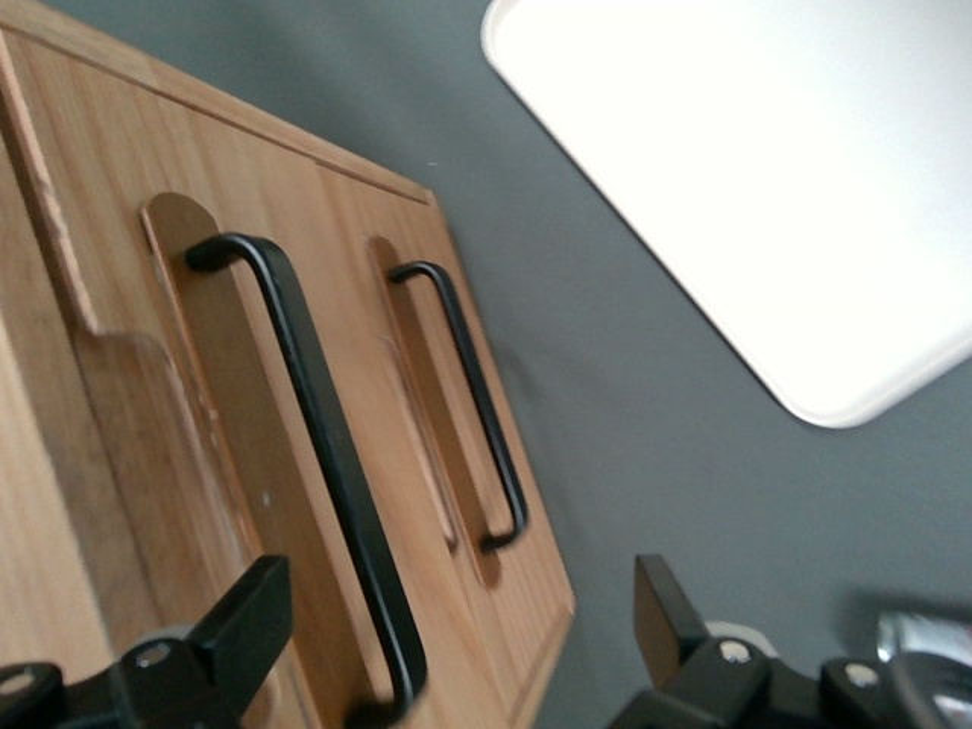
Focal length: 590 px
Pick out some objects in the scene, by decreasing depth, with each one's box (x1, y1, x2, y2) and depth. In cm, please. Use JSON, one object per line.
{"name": "white tray", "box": [483, 0, 972, 427], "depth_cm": 38.0}
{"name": "wooden cabinet", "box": [0, 0, 573, 727], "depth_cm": 16.2}

